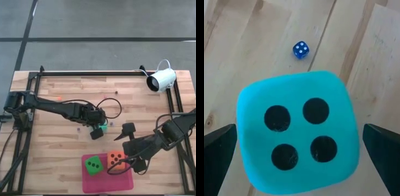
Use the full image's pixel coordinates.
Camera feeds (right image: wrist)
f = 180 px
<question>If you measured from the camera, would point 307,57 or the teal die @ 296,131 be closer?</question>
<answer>teal die @ 296,131</answer>
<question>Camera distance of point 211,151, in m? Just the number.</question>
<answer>0.073</answer>
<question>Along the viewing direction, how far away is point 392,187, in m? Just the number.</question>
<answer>0.088</answer>
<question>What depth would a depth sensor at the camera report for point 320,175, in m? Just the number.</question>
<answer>0.112</answer>
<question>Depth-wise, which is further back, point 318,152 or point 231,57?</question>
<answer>point 231,57</answer>
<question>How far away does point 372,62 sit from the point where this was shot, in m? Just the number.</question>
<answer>0.208</answer>
